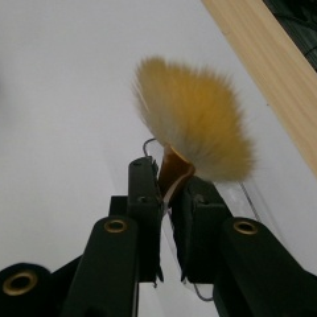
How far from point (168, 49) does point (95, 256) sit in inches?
14.75

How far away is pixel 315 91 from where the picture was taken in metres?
0.413

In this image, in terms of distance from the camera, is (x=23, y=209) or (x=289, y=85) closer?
(x=23, y=209)

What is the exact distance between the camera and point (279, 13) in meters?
1.441

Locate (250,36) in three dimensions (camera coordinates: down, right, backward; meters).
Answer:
(-0.181, 0.135, -0.437)

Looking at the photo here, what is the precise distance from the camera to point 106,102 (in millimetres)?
362

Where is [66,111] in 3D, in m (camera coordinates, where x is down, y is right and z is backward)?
(-0.059, -0.117, -0.356)

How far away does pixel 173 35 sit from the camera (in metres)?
0.402

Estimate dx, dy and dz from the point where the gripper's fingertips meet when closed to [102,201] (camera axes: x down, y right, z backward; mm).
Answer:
(42, -63, -205)

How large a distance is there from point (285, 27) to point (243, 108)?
1.299 m

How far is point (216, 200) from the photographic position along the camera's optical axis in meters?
0.079

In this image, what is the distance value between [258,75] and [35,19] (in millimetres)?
332

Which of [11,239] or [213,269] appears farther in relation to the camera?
[11,239]

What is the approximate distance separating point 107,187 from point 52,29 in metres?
0.249

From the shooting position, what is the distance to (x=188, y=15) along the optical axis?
415 mm

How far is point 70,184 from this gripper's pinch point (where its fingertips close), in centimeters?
23.5

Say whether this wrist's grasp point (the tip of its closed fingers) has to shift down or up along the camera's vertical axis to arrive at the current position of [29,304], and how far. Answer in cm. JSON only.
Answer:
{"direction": "down", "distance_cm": 1.9}

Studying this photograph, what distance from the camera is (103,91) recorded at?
367 mm

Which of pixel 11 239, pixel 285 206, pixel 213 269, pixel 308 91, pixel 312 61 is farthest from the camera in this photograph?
pixel 312 61

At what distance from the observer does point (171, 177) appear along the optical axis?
9.0 centimetres

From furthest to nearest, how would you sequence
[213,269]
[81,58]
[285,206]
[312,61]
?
[312,61] → [81,58] → [285,206] → [213,269]

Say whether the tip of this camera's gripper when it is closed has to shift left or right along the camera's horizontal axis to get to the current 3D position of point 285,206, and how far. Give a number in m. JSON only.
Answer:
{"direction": "right", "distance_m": 0.141}

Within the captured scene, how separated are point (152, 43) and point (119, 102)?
0.338 feet

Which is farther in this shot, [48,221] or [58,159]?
[58,159]

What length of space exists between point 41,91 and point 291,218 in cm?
33.7

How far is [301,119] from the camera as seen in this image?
0.396m

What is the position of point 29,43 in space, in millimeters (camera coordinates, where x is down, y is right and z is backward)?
(-164, -182, -391)
